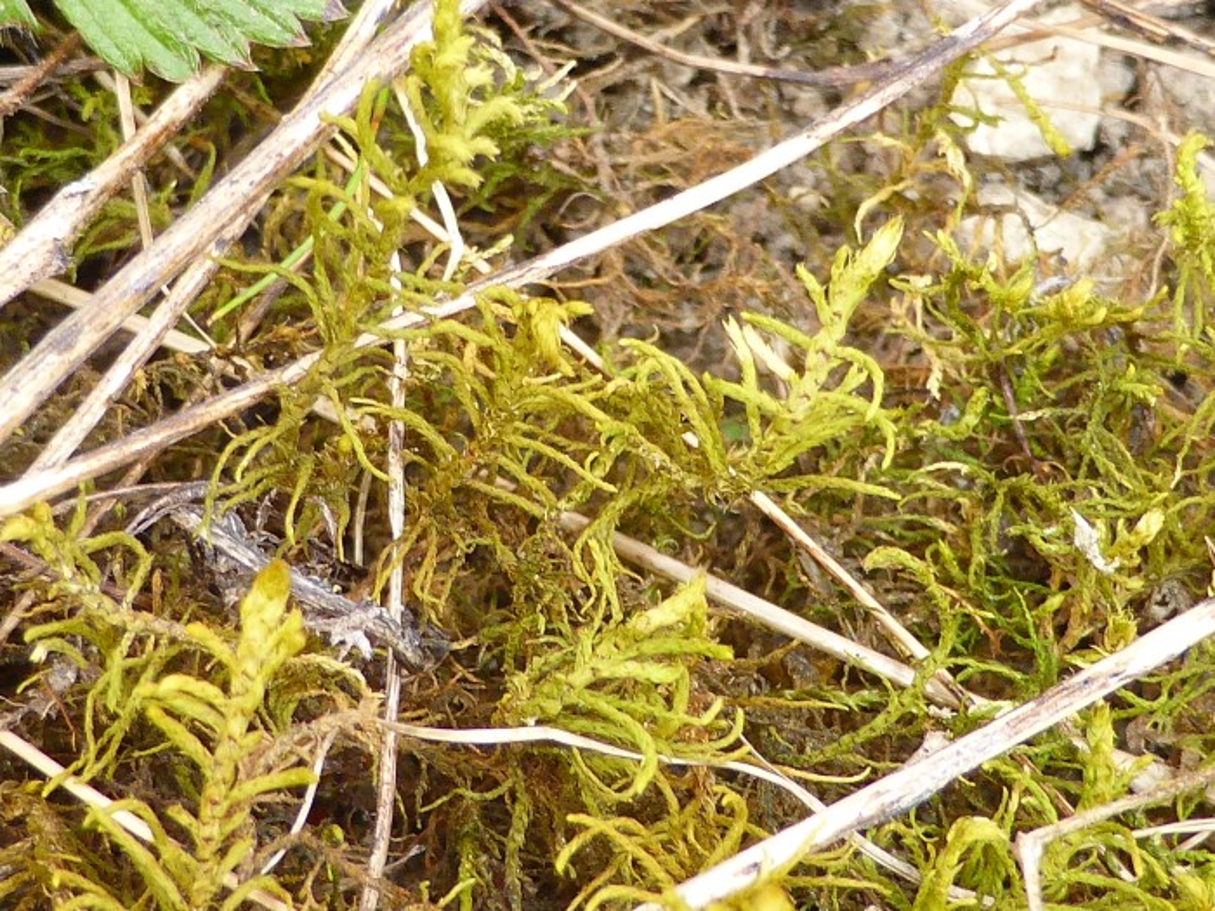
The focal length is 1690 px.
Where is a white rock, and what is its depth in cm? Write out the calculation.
Location: (1033, 229)
Endpoints: (962, 219), (1108, 245)
Apparent size = √((1108 − 962)² + (245 − 219)²) = 148 px
Real size ≈ 1.1 cm
Distance = focal length × real size / apparent size = 1690 × 1.1 / 148 = 12.6 cm
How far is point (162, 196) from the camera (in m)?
0.117
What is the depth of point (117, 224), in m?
0.119
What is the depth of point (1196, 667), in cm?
11.1
